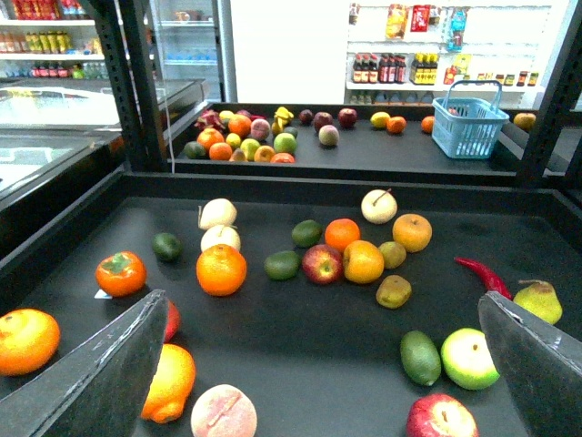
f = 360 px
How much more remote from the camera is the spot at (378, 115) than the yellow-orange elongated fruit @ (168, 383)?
1229 mm.
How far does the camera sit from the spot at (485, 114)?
1421 mm.
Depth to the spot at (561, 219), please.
887 mm.
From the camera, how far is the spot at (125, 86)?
904 mm.
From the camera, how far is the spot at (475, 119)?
1277 mm.
